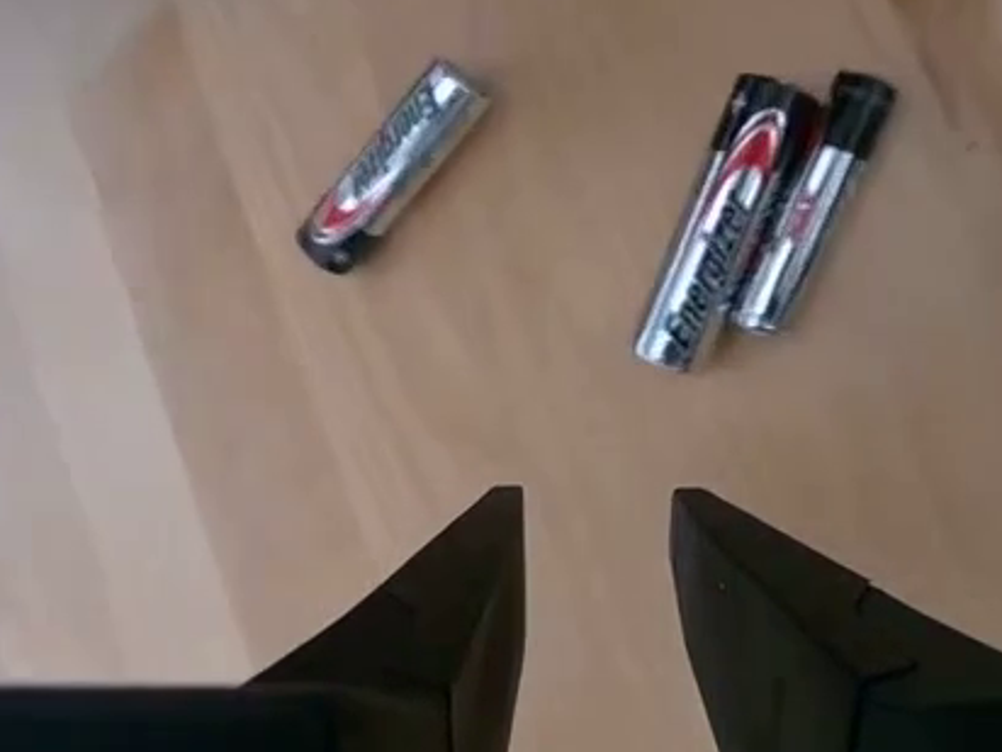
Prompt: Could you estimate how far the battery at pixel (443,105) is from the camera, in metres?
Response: 0.155 m

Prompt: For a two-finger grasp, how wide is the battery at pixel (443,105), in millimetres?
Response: 14 mm

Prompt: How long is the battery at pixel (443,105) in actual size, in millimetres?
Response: 49 mm

